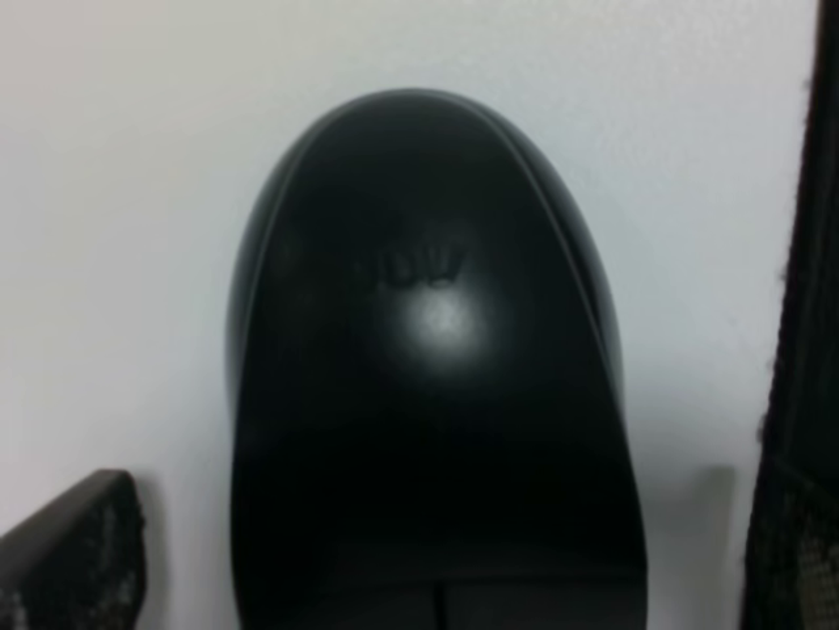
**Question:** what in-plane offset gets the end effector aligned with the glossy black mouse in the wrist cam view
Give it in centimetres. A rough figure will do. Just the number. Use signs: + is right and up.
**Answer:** 0, 2

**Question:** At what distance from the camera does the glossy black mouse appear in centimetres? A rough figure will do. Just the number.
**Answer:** 10

